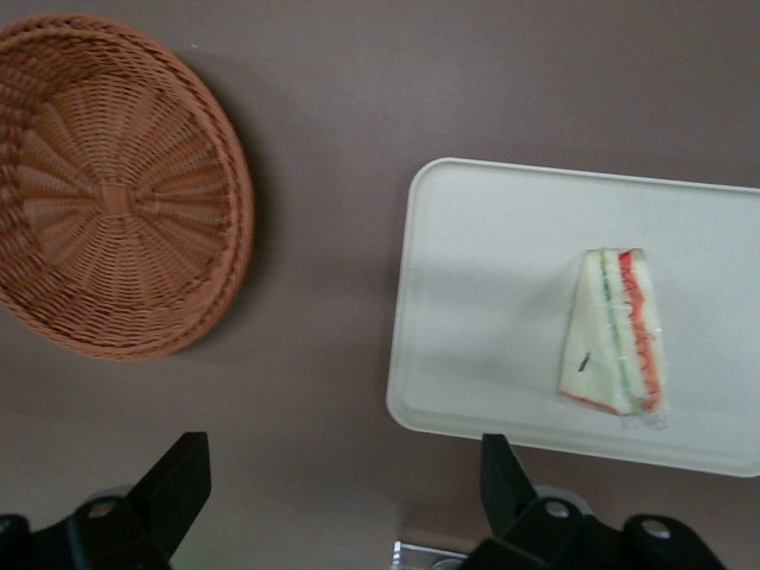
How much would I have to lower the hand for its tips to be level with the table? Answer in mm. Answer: 282
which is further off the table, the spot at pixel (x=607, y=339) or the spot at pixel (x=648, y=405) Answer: spot at pixel (x=648, y=405)
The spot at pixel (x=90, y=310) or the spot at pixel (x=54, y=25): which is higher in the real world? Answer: spot at pixel (x=54, y=25)
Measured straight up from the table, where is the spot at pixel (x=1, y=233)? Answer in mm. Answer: 32
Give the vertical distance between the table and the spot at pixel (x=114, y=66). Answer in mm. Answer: 28
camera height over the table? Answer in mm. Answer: 425
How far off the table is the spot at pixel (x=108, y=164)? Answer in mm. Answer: 16
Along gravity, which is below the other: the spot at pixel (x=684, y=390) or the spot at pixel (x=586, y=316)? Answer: spot at pixel (x=684, y=390)
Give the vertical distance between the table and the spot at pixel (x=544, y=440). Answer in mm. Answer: 0
